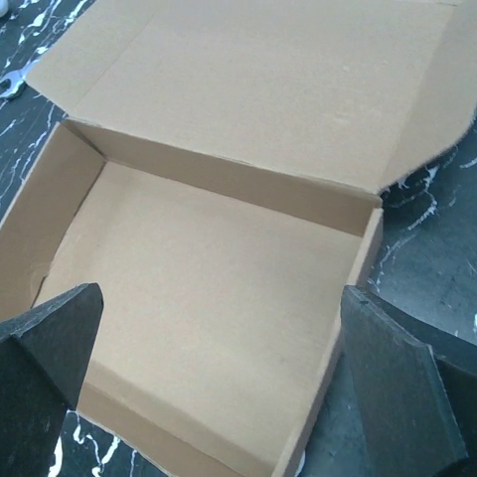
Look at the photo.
Q1. In the camera view, which side of the wrench at pixel x=12, y=84, right or left, faces away from the gripper?
A1. left

Q2. If the wrench at pixel x=12, y=84 were pushed to the left in the image, would it end up nearer the photo's centre?
A2. no

